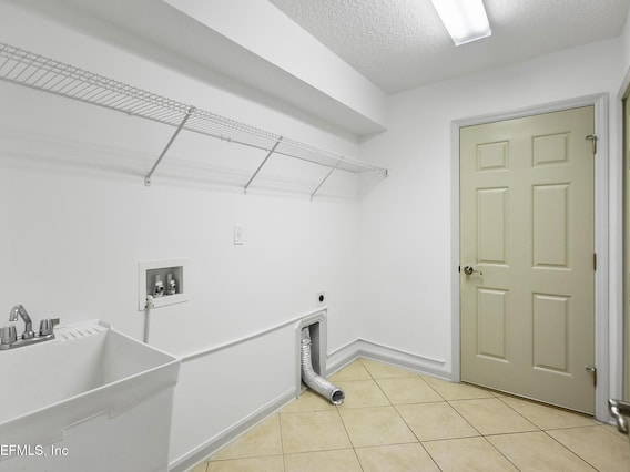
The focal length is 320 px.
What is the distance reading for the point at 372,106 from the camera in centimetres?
273

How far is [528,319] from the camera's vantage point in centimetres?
243

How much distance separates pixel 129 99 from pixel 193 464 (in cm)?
186

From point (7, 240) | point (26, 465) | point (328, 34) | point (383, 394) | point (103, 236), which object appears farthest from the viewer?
point (383, 394)

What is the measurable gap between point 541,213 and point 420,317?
4.02 ft

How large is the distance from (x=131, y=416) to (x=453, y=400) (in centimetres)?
226

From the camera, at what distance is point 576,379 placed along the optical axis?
2267mm

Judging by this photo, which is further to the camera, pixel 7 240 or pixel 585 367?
pixel 585 367

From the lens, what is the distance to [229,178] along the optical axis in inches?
75.1

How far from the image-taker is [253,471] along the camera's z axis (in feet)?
5.42

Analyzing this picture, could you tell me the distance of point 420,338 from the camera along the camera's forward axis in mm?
2861

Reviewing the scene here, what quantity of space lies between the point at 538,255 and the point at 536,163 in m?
0.66

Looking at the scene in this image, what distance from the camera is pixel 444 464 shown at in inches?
68.7

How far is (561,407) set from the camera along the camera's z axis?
231 centimetres

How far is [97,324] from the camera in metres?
1.33

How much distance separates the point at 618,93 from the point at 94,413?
10.3 feet

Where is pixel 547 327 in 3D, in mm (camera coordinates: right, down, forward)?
(1653, 654, 2359)

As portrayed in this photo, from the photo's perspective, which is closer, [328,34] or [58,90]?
[58,90]

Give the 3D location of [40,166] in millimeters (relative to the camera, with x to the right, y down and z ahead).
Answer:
(-1057, -266, 1180)

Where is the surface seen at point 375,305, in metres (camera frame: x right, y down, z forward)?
(0.58, 0.67, 3.12)

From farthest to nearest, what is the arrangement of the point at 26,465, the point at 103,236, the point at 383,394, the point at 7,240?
the point at 383,394 > the point at 103,236 > the point at 7,240 > the point at 26,465

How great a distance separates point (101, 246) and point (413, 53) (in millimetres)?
2307

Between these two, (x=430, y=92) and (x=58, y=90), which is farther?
(x=430, y=92)
